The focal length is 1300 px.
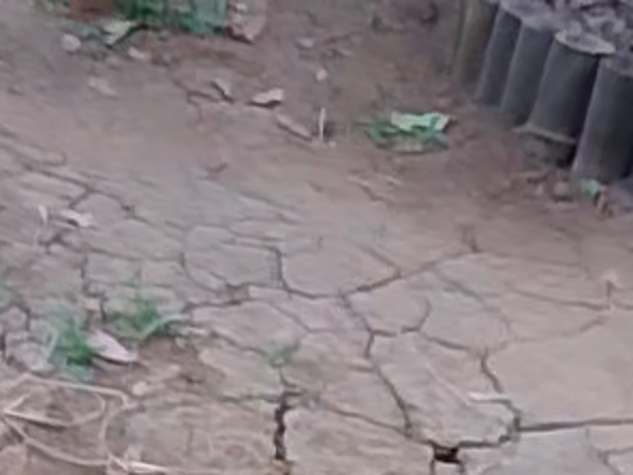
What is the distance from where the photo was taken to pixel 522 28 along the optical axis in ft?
6.942

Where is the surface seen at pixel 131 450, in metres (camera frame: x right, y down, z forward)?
(-0.164, 0.188, 1.138)

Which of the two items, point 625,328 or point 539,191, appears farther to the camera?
point 539,191

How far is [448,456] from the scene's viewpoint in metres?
1.220

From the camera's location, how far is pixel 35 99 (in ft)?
7.024

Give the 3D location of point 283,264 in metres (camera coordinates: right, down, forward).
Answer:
(-0.039, 0.031, 1.517)

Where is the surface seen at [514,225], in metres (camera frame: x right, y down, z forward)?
(0.267, -0.015, 1.778)

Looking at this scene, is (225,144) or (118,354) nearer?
(118,354)

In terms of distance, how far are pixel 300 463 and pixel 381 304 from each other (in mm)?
363

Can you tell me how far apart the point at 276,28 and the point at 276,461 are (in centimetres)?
154.3

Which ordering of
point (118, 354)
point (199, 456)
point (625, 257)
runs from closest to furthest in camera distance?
point (199, 456) < point (118, 354) < point (625, 257)

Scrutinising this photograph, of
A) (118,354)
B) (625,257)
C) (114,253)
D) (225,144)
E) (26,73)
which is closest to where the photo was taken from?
(118,354)

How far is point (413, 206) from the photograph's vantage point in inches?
72.25

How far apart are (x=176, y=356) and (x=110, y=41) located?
115.2 centimetres

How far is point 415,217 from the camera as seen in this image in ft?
5.854

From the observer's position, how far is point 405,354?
1.371 meters

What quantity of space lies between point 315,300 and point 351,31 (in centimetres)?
123.2

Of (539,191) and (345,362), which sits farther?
(539,191)

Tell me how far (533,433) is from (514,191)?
0.620 metres

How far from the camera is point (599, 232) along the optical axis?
5.774 ft

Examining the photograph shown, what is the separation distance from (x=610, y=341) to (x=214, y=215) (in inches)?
19.56

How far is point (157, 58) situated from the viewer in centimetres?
227.3

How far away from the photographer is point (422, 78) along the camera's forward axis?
224.4cm
